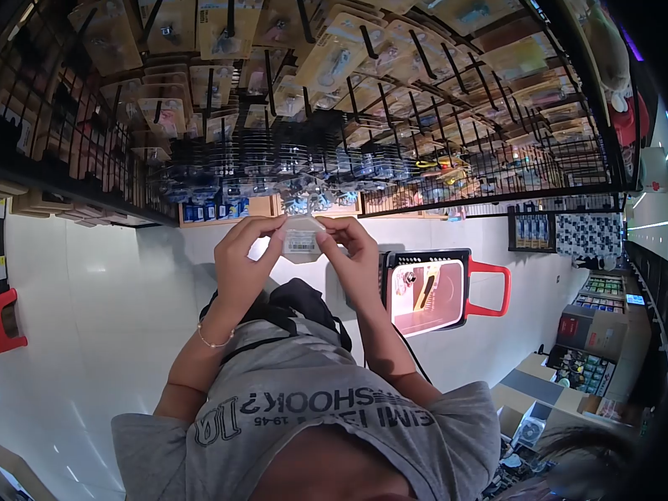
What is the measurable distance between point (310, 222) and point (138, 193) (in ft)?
1.685

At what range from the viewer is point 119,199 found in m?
0.373

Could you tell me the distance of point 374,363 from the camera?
14.79 inches

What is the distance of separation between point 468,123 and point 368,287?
0.568m

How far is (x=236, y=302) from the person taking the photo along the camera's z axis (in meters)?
0.278

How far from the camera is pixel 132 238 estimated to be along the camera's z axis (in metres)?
0.982

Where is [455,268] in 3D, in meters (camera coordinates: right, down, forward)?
(0.602, 0.087, 1.163)

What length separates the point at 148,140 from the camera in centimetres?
37.7

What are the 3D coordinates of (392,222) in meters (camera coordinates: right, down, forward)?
(0.377, -0.175, 1.613)

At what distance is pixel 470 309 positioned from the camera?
3.667 feet

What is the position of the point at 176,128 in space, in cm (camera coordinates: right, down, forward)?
(-25.9, -21.0, 33.6)

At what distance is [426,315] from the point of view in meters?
1.255

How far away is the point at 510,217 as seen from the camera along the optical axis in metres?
2.243

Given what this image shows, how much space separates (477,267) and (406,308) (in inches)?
16.82

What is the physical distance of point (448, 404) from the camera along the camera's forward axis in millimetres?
241

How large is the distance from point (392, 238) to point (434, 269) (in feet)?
1.697
